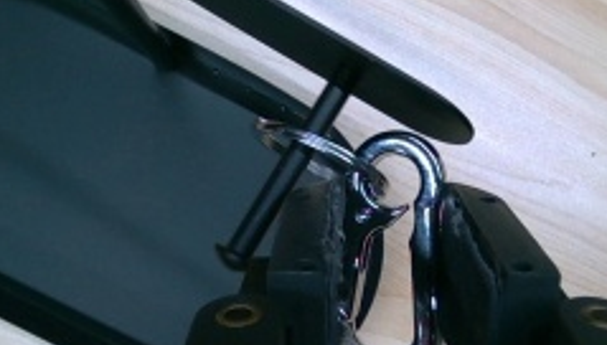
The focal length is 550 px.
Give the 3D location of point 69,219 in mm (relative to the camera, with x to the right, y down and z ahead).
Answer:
(-117, 24, 287)

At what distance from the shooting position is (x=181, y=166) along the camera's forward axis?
290 mm

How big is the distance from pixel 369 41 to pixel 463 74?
0.05 meters

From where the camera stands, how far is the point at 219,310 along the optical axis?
74 millimetres

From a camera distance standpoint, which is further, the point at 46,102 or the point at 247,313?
the point at 46,102

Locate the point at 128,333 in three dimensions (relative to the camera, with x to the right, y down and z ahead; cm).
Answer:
(-8.8, 8.2, 28.2)

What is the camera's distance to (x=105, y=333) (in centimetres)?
28.2

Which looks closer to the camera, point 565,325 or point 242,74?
point 565,325

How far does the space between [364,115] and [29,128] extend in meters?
0.17

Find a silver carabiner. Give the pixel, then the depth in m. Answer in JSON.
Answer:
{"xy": [392, 275], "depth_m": 0.286}

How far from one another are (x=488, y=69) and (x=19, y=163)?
0.817ft

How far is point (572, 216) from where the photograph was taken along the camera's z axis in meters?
0.29

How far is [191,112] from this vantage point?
11.49 inches

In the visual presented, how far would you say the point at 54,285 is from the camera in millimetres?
284

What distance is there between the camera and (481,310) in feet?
0.25

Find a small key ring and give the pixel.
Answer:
[306, 143]

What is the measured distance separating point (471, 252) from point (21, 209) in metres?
0.27

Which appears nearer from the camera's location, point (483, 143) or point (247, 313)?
point (247, 313)

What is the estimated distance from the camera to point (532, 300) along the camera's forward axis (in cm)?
7.2
